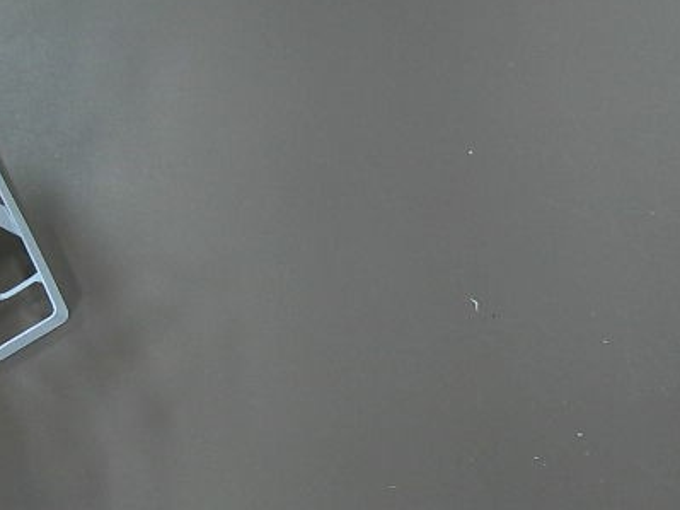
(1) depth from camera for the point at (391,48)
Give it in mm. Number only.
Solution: 466
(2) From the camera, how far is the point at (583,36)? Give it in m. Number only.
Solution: 0.449
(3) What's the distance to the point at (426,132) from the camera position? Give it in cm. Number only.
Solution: 44.9
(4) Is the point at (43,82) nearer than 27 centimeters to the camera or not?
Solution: no
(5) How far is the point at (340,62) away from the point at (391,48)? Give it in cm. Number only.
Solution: 3.1
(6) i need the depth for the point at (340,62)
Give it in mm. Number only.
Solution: 469
